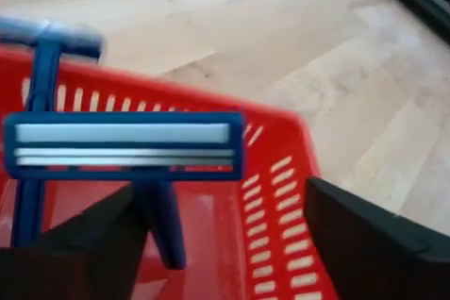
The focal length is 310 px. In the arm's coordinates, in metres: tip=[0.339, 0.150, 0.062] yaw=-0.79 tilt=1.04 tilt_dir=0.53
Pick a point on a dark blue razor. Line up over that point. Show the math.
Dark blue razor: at (120, 144)
Spot straight below the gripper: (168, 239)
Gap right in the image ≈ -0.042 m
Gap up in the image ≈ -0.007 m (measured parallel to the ground, though from here the point appears above the landing spot)
Image right, in the arm's axes = (cos(yaw), sin(yaw)) = (cos(-0.79), sin(-0.79)) = (0.704, -0.710)
Image up, in the arm's axes = (-sin(yaw), cos(yaw)) = (0.710, 0.704)
Move = gap right × image right + gap up × image up = -0.042 × (0.704, -0.710) + (-0.007) × (0.710, 0.704) = (-0.035, 0.025) m
New position = tip + move = (0.339, 0.150) + (-0.035, 0.025) = (0.304, 0.175) m
Length of the move = √((-0.035)² + 0.025²) = 0.043 m
Already lined up (within 0.02 m)? 0.043 ≥ 0.02, so no
